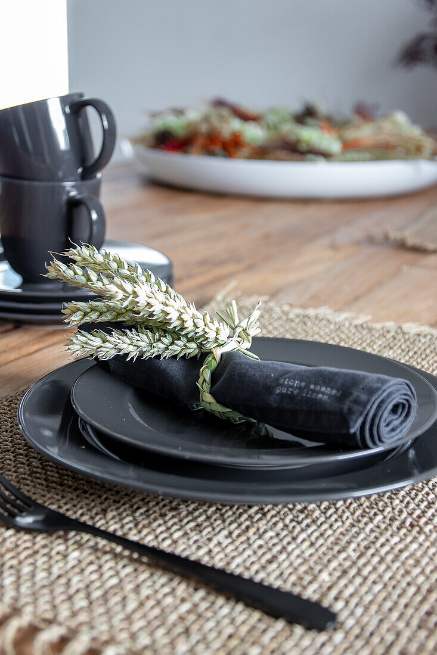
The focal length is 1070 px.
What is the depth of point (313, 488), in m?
0.546
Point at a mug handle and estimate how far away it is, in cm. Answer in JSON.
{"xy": [106, 133], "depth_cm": 87.2}
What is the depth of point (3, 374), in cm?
77.6
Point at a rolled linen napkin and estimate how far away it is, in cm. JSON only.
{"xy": [286, 394], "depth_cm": 58.0}
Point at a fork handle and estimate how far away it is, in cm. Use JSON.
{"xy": [230, 584], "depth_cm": 51.7}
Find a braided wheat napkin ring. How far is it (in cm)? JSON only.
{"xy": [214, 359], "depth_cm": 62.2}
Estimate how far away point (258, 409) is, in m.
0.584
